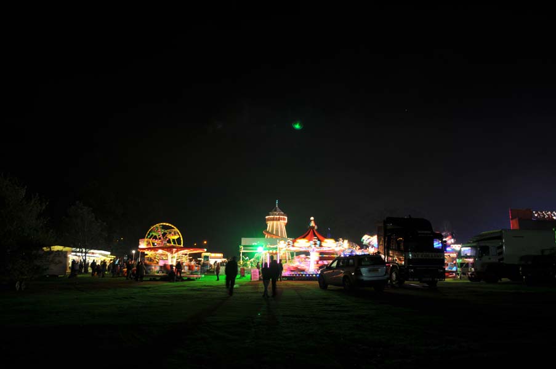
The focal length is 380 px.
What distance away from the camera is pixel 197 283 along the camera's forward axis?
2562cm

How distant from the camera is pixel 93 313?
10078mm

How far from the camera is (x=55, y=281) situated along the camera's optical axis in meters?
27.8

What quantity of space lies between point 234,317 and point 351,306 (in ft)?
13.5

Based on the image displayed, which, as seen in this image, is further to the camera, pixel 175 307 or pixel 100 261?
pixel 100 261

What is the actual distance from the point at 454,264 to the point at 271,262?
1307 inches

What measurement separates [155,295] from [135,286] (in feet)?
22.7

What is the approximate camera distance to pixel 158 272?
3284 centimetres

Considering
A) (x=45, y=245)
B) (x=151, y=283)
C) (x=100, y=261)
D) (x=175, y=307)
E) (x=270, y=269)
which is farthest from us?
(x=100, y=261)

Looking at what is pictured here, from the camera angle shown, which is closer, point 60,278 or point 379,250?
point 379,250

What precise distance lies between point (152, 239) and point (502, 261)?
1181 inches

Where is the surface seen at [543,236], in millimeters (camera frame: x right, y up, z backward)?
(18375, -3603, -26172)

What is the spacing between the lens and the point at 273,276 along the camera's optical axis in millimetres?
15289

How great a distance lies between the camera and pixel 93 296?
612 inches

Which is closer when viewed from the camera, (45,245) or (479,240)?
(45,245)

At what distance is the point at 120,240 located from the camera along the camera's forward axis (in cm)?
6700

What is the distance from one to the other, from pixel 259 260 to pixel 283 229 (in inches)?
754

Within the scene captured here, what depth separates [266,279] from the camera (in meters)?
15.0

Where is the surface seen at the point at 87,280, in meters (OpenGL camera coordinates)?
(-14.91, -7.48, -29.52)

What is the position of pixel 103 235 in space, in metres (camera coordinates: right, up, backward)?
(-26.72, -7.88, -57.97)

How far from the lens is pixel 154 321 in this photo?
8797 millimetres

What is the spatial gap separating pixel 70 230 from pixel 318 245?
38.3 m

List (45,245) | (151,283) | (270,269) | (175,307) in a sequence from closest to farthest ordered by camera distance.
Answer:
(175,307), (270,269), (45,245), (151,283)
